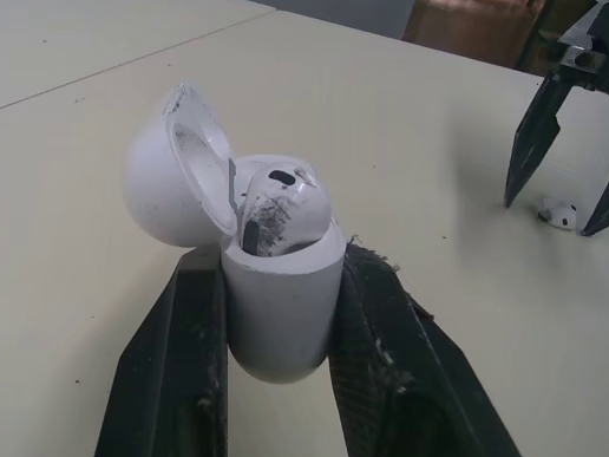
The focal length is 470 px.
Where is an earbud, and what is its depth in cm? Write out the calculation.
Position in the image: (287, 214)
Endpoints: (243, 210), (331, 210)
Span in the image = 331 - 243 = 88 px
Real span: about 1.4 cm
Depth = focal length * real span / span in the image = 470 * 1.4 / 88 = 7.5 cm
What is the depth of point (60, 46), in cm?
37.6
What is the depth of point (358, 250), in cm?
7.9
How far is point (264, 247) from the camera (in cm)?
7.1
